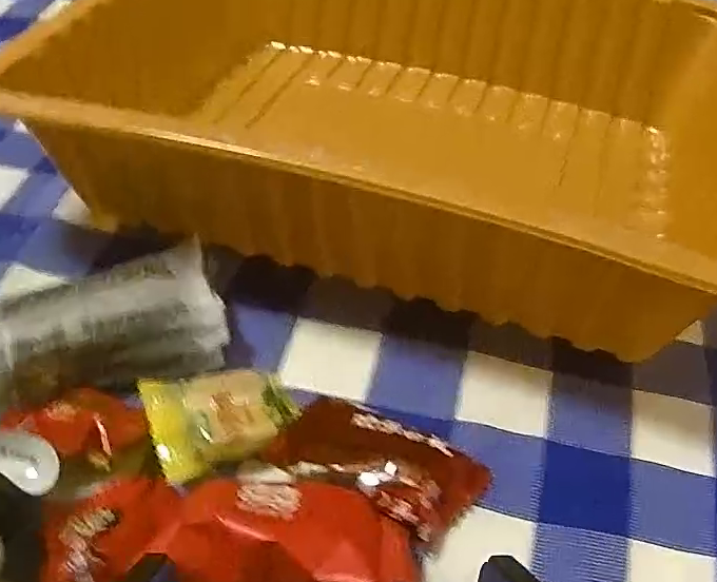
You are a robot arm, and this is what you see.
point (607, 78) distance from viewpoint: 35.4 cm
depth reading for point (156, 501): 19.0 cm
less depth (point (177, 429) vs point (253, 3)): point (177, 429)
point (26, 85) range from camera: 26.1 cm
more remote of point (10, 157) and point (216, 38): point (216, 38)
point (253, 3) to point (26, 85) straight line: 16.1 cm
